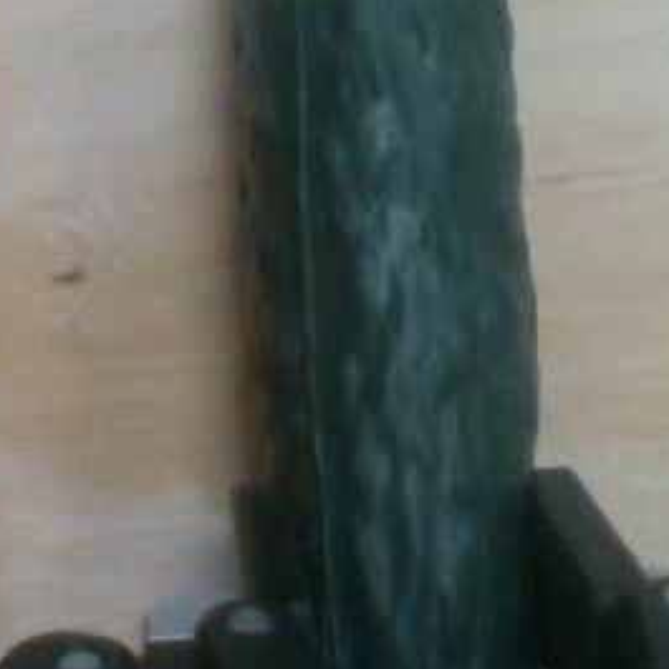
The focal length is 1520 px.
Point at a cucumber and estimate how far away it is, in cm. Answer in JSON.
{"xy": [372, 3], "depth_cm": 20.5}
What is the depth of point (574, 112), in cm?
22.5
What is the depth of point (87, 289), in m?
0.241
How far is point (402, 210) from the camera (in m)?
0.197
